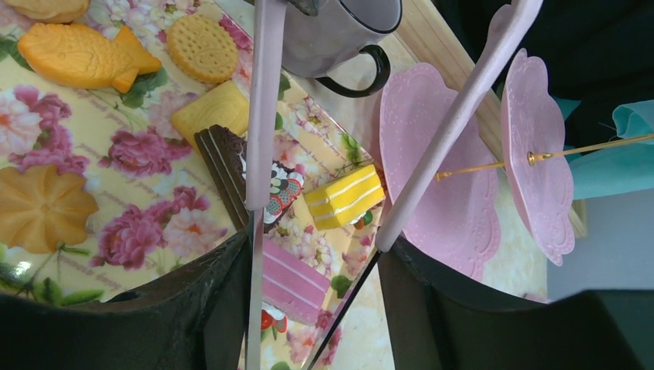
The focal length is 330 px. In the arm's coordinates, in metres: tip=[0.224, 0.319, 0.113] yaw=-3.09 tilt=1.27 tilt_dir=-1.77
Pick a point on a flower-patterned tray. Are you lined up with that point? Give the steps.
Flower-patterned tray: at (101, 132)
Spot straight below the gripper: (229, 253)
Error right in the image ≈ -0.083 m
Error up in the image ≈ 0.059 m
Image right, in the arm's axes = (cos(yaw), sin(yaw)) = (cos(-3.09), sin(-3.09)) = (-0.999, -0.052)
Image up, in the arm's axes = (-sin(yaw), cos(yaw)) = (0.052, -0.999)
Move = error right × image right + error up × image up = -0.083 × (-0.999, -0.052) + 0.059 × (0.052, -0.999) = (0.086, -0.055) m
New position = tip + move = (0.224, 0.319) + (0.086, -0.055) = (0.310, 0.264) m
Length of the move = √(0.086² + (-0.055)²) = 0.102 m
Lined up (within 0.02 m)? 0.102 ≥ 0.02, so no
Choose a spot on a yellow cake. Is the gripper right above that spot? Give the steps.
Yellow cake: at (339, 202)
Spot straight below the gripper: (229, 253)
Error right in the image ≈ 0.072 m
Error up in the image ≈ 0.042 m
Image right, in the arm's axes = (cos(yaw), sin(yaw)) = (cos(-3.09), sin(-3.09)) = (-0.999, -0.052)
Image up, in the arm's axes = (-sin(yaw), cos(yaw)) = (0.052, -0.999)
Move = error right × image right + error up × image up = 0.072 × (-0.999, -0.052) + 0.042 × (0.052, -0.999) = (-0.070, -0.046) m
New position = tip + move = (0.224, 0.319) + (-0.070, -0.046) = (0.154, 0.273) m
Length of the move = √((-0.070)² + (-0.046)²) = 0.084 m
Lined up (within 0.02 m)? 0.084 ≥ 0.02, so no
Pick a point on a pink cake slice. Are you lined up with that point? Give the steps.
Pink cake slice: at (296, 285)
Spot straight below the gripper: (229, 253)
Error right in the image ≈ 0.037 m
Error up in the image ≈ -0.020 m
Image right, in the arm's axes = (cos(yaw), sin(yaw)) = (cos(-3.09), sin(-3.09)) = (-0.999, -0.052)
Image up, in the arm's axes = (-sin(yaw), cos(yaw)) = (0.052, -0.999)
Move = error right × image right + error up × image up = 0.037 × (-0.999, -0.052) + (-0.020) × (0.052, -0.999) = (-0.038, 0.018) m
New position = tip + move = (0.224, 0.319) + (-0.038, 0.018) = (0.186, 0.337) m
Length of the move = √((-0.038)² + 0.018²) = 0.042 m
Lined up (within 0.02 m)? 0.042 ≥ 0.02, so no
